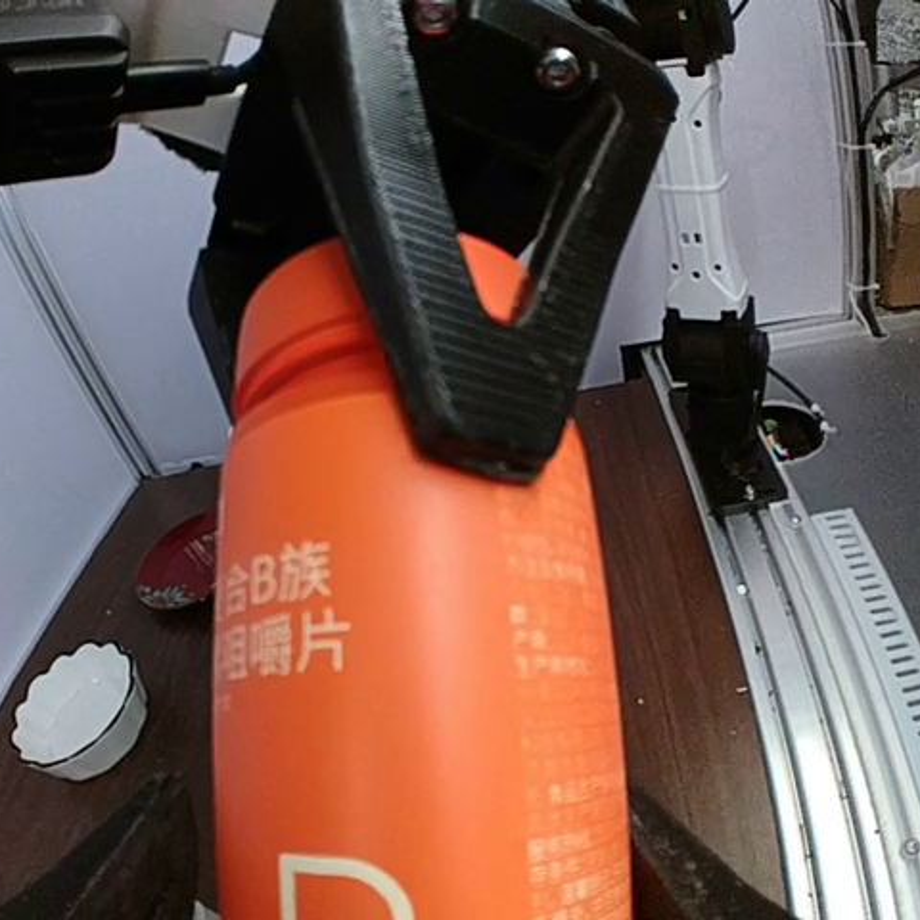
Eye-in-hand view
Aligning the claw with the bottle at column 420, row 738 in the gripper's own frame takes 2 millimeters to the right and 42 millimeters up.
